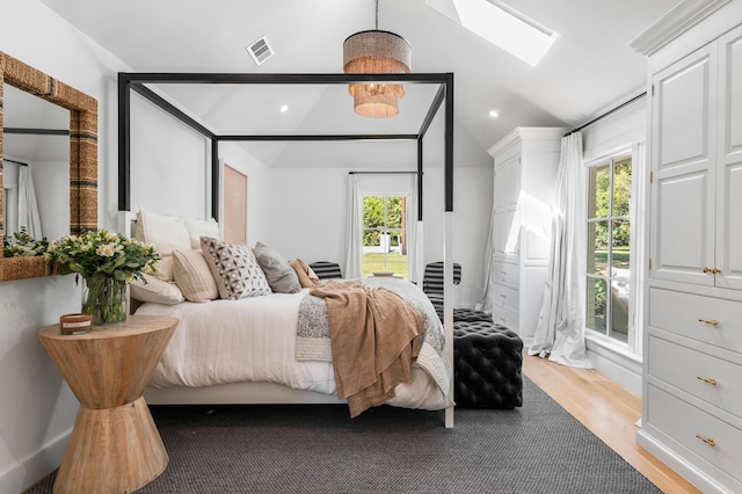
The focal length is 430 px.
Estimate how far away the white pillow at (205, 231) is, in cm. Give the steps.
Edge pixels: (187, 230), (219, 230)
Physical span ≈ 25.9 cm
Apparent span = 219 − 187 = 32 px
Depth = focal length × physical span ÷ apparent span = 430 × 25.9 ÷ 32 = 348.0 cm
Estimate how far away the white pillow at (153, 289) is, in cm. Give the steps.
Edge pixels: (130, 293), (185, 299)
Physical span ≈ 32.3 cm
Apparent span = √((185 − 130)² + (299 − 293)²) = 55 px
Depth = focal length × physical span ÷ apparent span = 430 × 32.3 ÷ 55 = 252.5 cm
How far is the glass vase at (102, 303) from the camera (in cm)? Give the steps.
Edge pixels: (104, 276), (104, 325)
Physical span ≈ 22.6 cm
Apparent span = 325 − 276 = 49 px
Depth = focal length × physical span ÷ apparent span = 430 × 22.6 ÷ 49 = 198.3 cm
